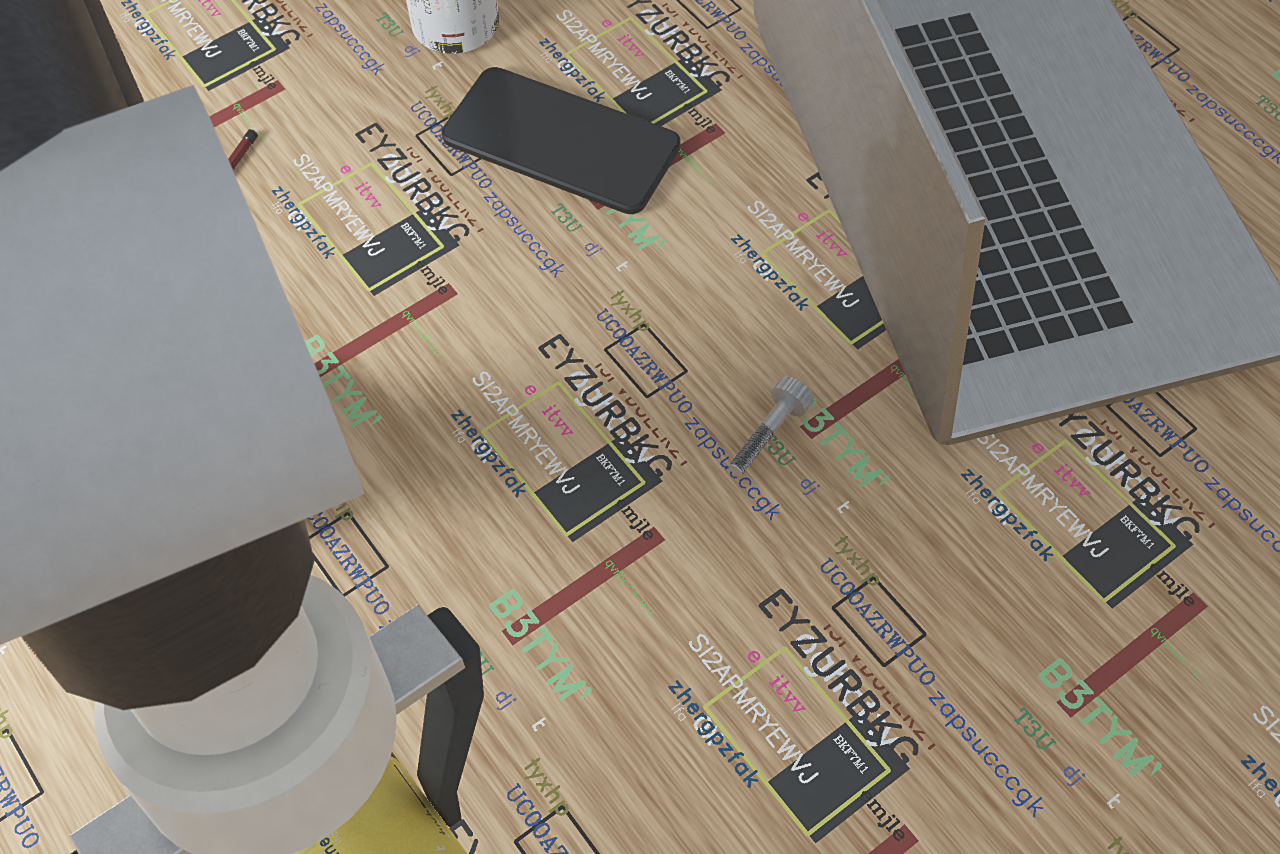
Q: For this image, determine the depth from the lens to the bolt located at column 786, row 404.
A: Around 88 centimetres.
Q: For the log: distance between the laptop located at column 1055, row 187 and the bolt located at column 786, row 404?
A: Around 24 centimetres.
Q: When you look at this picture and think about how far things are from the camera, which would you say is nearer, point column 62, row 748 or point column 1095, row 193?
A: Point column 62, row 748.
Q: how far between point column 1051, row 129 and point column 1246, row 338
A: Around 19 centimetres.
